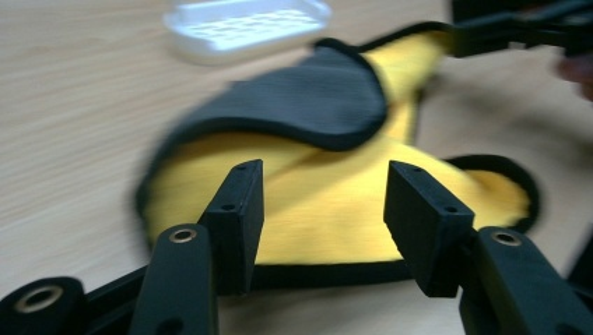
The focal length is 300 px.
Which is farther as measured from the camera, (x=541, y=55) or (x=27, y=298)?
(x=541, y=55)

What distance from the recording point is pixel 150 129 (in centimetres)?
20.6

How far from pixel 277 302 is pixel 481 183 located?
0.502 ft

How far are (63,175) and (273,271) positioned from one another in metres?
0.135

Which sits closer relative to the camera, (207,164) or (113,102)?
(207,164)

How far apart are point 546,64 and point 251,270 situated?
1.534ft

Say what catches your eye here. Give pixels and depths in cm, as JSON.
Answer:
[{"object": "cloth", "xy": [329, 203], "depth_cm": 16.7}]

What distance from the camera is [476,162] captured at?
0.212 meters

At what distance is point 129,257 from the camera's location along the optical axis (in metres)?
0.148

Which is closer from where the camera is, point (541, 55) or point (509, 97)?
point (509, 97)

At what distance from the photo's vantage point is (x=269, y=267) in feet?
0.444

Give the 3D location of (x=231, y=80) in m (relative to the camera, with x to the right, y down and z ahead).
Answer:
(-0.055, -0.074, 0.256)

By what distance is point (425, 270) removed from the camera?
7.7 cm

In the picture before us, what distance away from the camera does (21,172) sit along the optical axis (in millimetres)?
169

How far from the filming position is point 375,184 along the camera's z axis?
7.03 inches

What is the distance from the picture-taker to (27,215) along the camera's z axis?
0.154 metres

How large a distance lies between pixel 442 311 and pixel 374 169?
0.083 metres

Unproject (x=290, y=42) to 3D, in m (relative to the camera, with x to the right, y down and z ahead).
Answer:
(-0.007, -0.125, 0.302)
